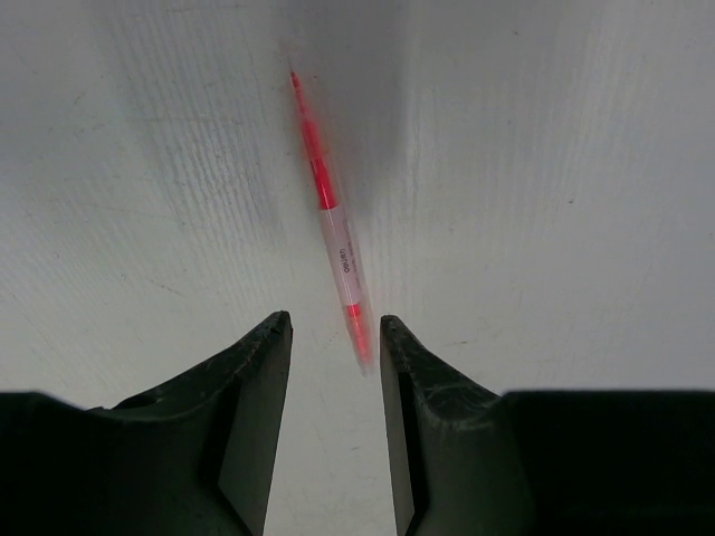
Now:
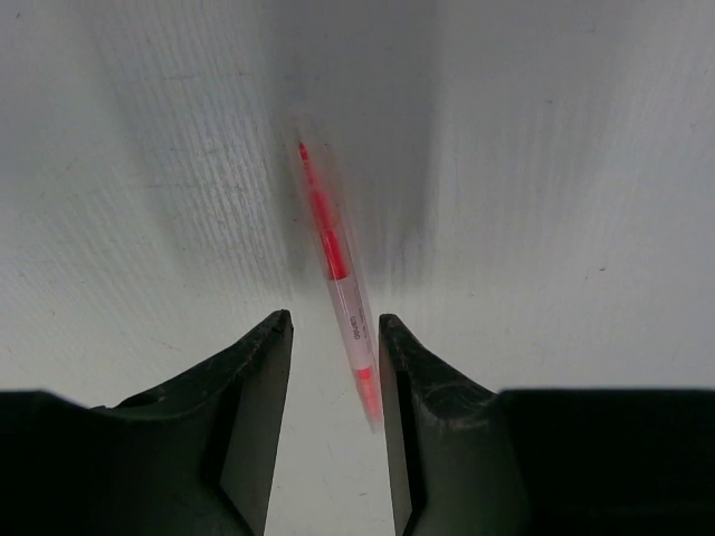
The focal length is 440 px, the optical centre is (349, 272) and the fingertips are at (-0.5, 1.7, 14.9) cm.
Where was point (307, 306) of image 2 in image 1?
[300, 242]
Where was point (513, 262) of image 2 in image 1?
[489, 196]
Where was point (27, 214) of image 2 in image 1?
[35, 151]
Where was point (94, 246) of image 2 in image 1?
[98, 183]
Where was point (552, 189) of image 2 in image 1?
[521, 120]
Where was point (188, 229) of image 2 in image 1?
[187, 164]
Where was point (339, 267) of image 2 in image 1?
[329, 198]
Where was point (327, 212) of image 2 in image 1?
[317, 142]
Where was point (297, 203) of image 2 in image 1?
[290, 136]
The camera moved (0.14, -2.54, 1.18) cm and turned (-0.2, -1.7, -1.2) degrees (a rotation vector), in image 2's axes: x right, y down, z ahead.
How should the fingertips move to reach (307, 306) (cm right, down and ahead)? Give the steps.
In image 1: (300, 242)
Lens distortion: small
Corrected for the turn = (300, 242) rotated by (0.2, 1.7, 1.2) degrees = (314, 240)
Disparity in y = 240 - 306 = -66 px
Pixels from centre = 240 - 272 = -32 px
Depth = (focal length * move down - pixels from centre * move ahead) / disparity = (440 * (-2.54) - (-32) * 1.18) / (-66) = (-1117.6 - (-37.76)) / (-66) = -1079.84 / (-66) = 16.4 cm
Right of the camera = (x - centre x) * depth / focal length = (307 - 349) * 16.4 / 440 = -1.6 cm
Down from the camera = (y - centre y) * depth / focal length = (306 - 272) * 16.4 / 440 = 1.3 cm
Offset = (right, down, depth) - fingertips = (-1.6, 1.3, 16.4) - (-0.5, 1.7, 14.9) = (-1.1, -0.4, 1.5) cm
Would closing now pinch that exact spot? maybe
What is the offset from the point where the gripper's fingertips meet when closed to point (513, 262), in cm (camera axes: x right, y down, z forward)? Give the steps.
In image 1: (489, 196)
Lens distortion: small
Corrected for the turn = (489, 196) rotated by (0.2, 1.7, 1.2) degrees = (505, 197)
Disparity in y = 197 - 262 = -65 px
Pixels from centre = 197 - 272 = -75 px
Depth = (focal length * move down - pixels from centre * move ahead) / disparity = (440 * (-2.54) - (-75) * 1.18) / (-65) = (-1117.6 - (-88.5)) / (-65) = -1029.1 / (-65) = 15.8 cm
Right of the camera = (x - centre x) * depth / focal length = (513 - 349) * 15.8 / 440 = 5.9 cm
Down from the camera = (y - centre y) * depth / focal length = (262 - 272) * 15.8 / 440 = -0.4 cm
Offset = (right, down, depth) - fingertips = (5.9, -0.4, 15.8) - (-0.5, 1.7, 14.9) = (6.4, -2.1, 0.9) cm
Would closing now pinch that exact spot? no
